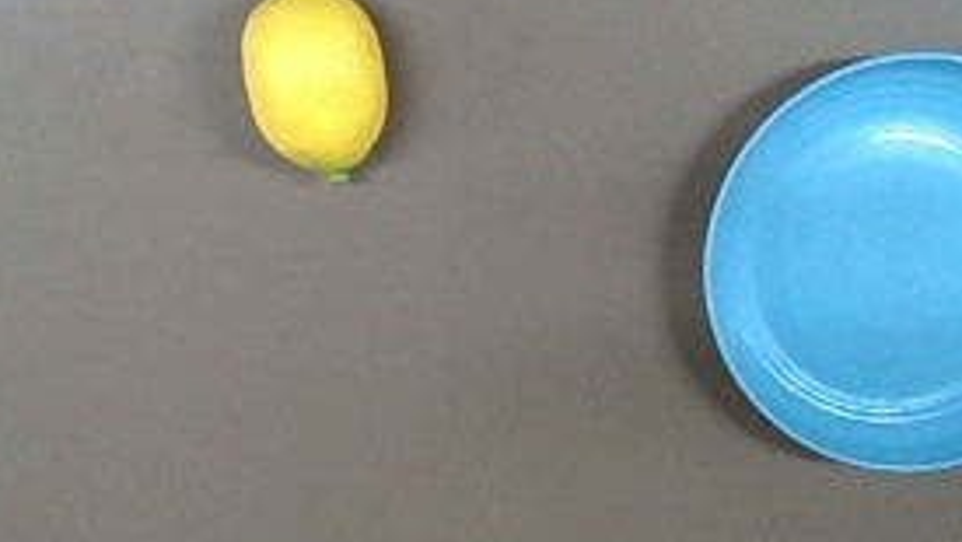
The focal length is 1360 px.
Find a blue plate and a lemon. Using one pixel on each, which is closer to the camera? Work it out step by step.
Blue plate: pixel (914, 260), depth ≈ 64.8 cm
Lemon: pixel (316, 75), depth ≈ 58.5 cm
Compare the depths: 58.5 < 64.8
Closer: lemon
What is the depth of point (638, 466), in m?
0.66
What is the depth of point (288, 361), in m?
0.66
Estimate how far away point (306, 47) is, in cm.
58.4
